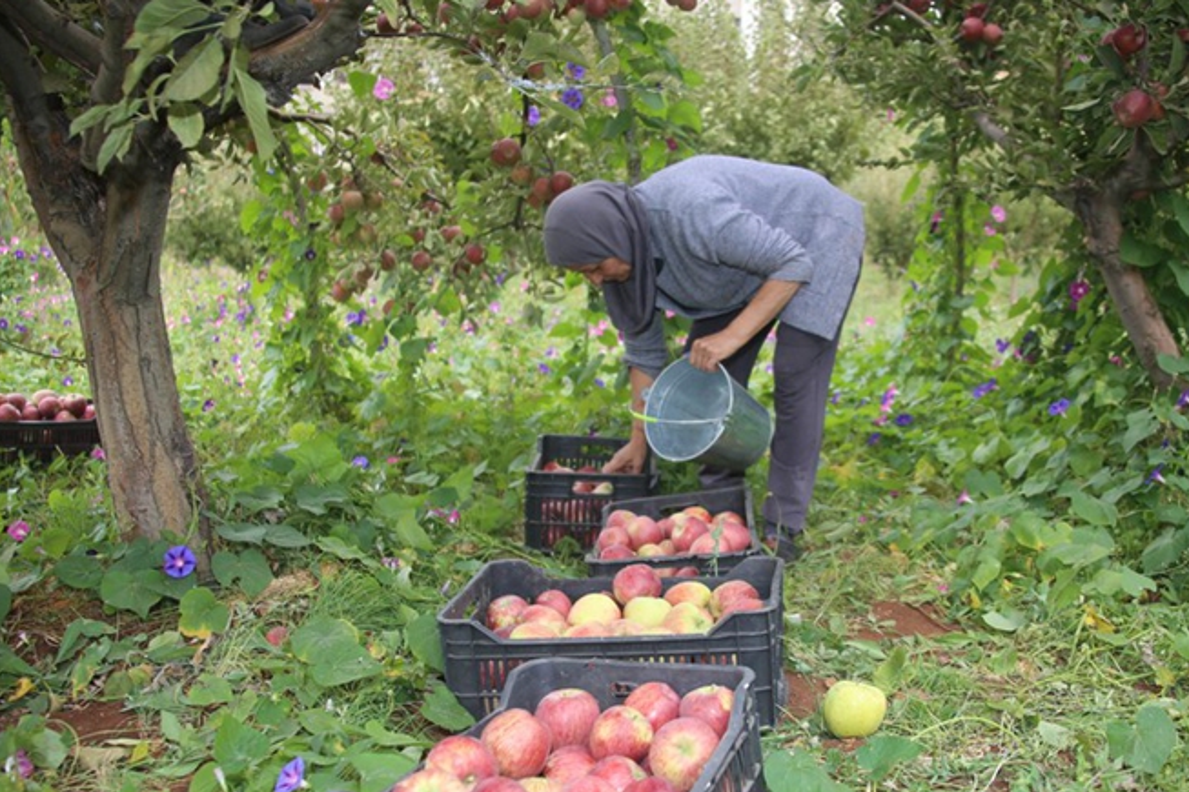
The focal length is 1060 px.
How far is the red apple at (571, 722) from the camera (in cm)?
183.1
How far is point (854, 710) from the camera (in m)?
2.117
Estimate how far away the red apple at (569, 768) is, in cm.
173.9
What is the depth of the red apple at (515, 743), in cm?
171.6
